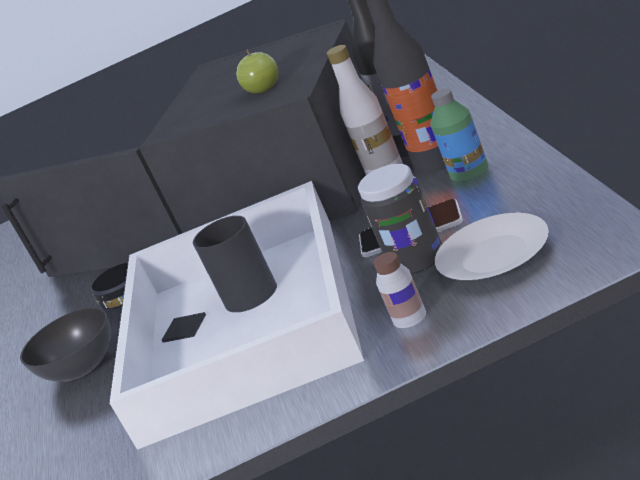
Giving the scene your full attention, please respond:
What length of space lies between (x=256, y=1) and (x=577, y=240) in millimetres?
4774

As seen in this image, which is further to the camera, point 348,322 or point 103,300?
point 103,300

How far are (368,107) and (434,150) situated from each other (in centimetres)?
12.3

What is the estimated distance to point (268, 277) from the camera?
1547 mm

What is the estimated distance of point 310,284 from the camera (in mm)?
1536

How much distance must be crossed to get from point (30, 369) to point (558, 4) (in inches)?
121.06

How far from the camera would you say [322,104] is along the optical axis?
1.638m

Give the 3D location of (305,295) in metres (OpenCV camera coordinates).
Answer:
(-0.020, 0.076, 1.515)

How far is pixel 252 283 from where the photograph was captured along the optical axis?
1.526m

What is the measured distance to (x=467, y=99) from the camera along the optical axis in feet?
6.202

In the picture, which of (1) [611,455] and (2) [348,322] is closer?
(2) [348,322]

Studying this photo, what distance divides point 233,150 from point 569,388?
94.6cm

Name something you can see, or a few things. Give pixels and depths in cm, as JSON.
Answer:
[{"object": "bottle", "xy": [398, 291], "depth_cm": 132.9}]

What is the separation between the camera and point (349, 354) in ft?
4.339

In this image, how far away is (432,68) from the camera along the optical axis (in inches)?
81.97

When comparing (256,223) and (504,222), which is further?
(256,223)

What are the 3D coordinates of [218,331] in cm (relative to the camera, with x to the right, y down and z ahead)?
(-14.0, 12.6, 152.2)

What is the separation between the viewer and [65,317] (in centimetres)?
163.0
